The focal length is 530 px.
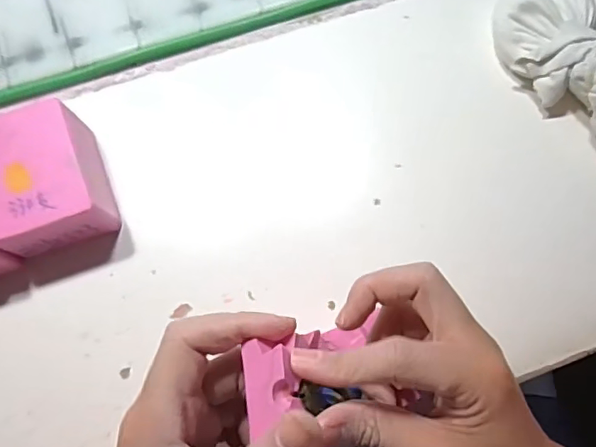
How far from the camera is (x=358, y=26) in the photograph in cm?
36.3

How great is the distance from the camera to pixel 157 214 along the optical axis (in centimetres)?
33.7

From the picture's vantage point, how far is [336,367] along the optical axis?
0.698ft

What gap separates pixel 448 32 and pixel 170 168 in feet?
0.643

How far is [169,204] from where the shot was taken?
34.0 cm

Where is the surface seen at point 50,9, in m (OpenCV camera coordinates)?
(-0.141, -0.124, 0.373)

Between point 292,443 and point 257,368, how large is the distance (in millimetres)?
39

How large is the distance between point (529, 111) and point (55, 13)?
0.970 feet

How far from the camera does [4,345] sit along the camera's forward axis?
318 millimetres

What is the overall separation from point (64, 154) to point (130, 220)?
4.7 centimetres

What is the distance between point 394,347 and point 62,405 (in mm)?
197

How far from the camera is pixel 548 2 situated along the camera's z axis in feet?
1.036

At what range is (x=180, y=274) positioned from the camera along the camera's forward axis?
1.068 feet

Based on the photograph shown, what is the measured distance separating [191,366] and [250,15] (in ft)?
0.767

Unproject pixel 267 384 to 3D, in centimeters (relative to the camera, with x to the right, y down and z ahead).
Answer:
(-1.1, 6.6, 21.3)

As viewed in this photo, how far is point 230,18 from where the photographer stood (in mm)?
362

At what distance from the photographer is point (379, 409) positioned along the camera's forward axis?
0.720ft

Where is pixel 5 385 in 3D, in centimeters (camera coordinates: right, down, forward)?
(-15.4, 9.1, 31.3)
